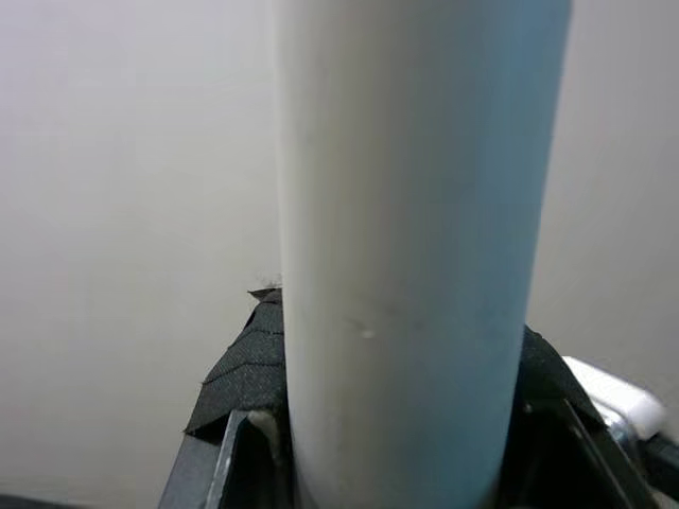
distance camera the leg at (418, 244)
Use centimeters.
5.7 centimeters

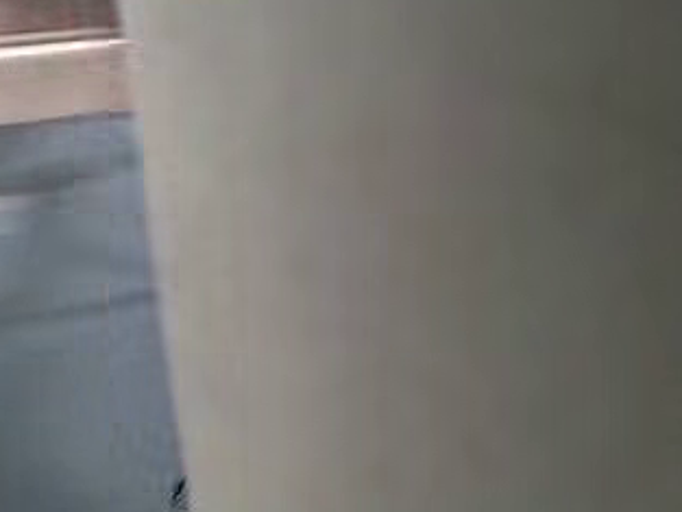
distance camera the leg at (561, 319)
Use centimeters.
4.3 centimeters

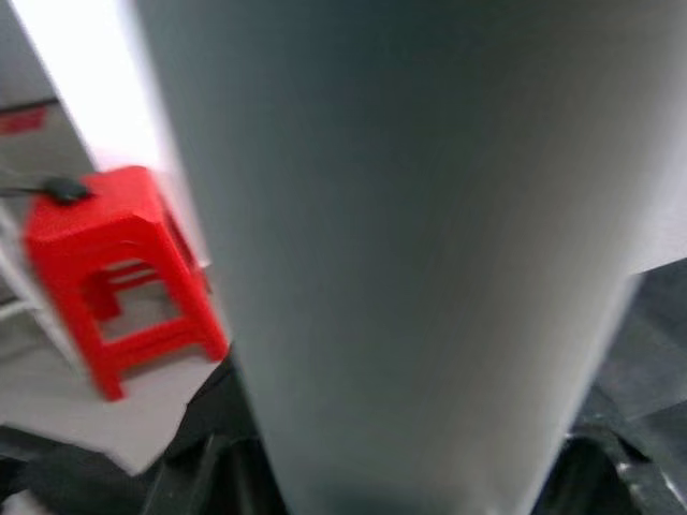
distance camera pixel (574, 281)
Use centimeters.
4.7 centimeters

